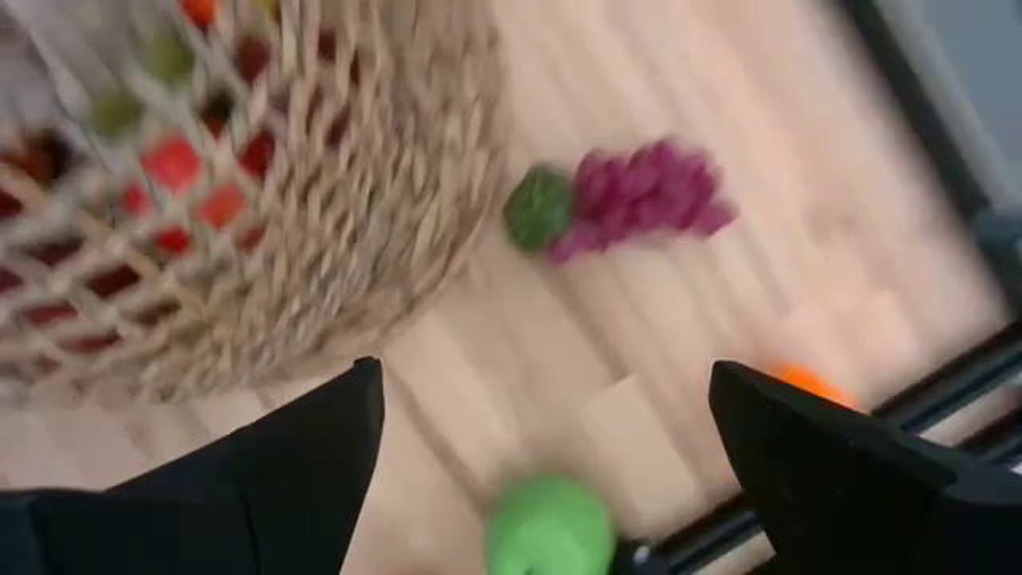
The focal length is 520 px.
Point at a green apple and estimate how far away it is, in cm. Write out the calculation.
Position in the image: (548, 526)
Endpoints: (487, 524), (610, 524)
Span in pixels = 610 - 487 = 123 px
Physical span: about 7.5 cm
Depth = focal length * physical span / span in pixels = 520 * 7.5 / 123 = 31.7 cm
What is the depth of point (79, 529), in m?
0.037
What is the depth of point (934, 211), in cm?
35.2
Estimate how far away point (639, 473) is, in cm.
36.6
